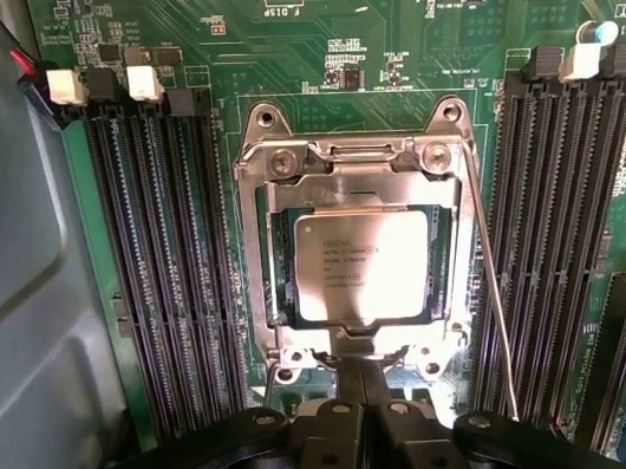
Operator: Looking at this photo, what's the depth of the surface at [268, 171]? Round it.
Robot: 6 inches from the camera.
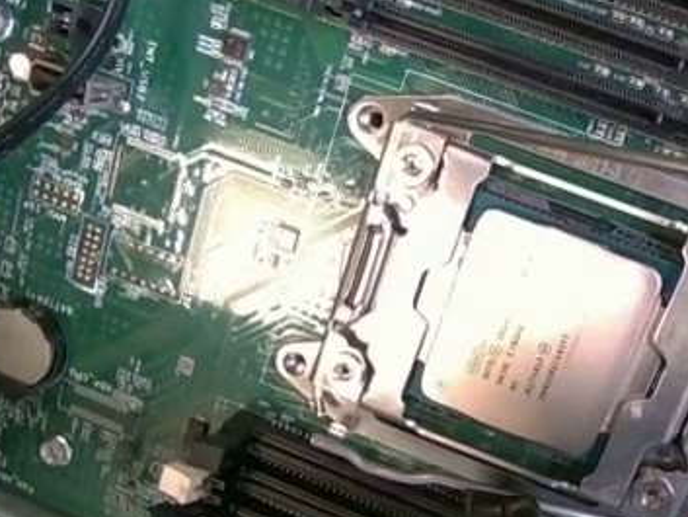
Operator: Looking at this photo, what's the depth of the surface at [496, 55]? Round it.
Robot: 6 inches from the camera.
